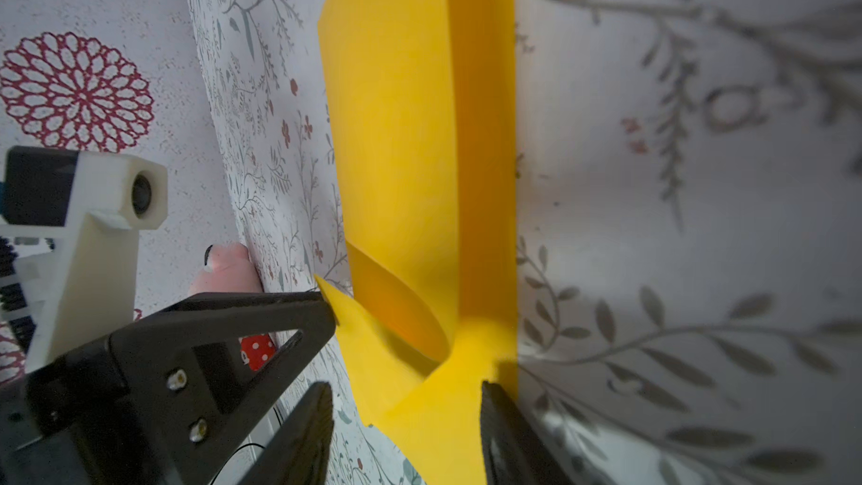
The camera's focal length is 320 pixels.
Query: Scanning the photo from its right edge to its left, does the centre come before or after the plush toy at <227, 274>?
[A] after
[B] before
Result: B
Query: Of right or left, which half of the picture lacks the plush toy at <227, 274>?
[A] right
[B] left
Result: A
